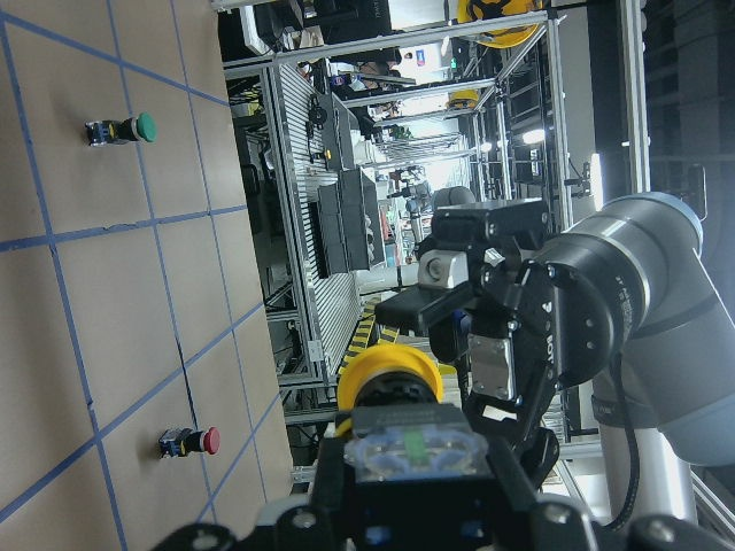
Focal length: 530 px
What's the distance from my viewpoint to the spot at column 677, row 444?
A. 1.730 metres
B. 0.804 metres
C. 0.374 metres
C
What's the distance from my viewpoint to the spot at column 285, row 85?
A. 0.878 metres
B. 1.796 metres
B
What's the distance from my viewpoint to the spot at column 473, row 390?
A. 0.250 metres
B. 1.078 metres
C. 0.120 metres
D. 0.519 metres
A
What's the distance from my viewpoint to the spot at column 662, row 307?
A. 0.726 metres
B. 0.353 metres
B
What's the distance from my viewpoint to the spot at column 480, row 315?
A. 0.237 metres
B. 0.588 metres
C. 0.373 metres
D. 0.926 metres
A
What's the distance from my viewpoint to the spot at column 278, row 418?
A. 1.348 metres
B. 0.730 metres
A
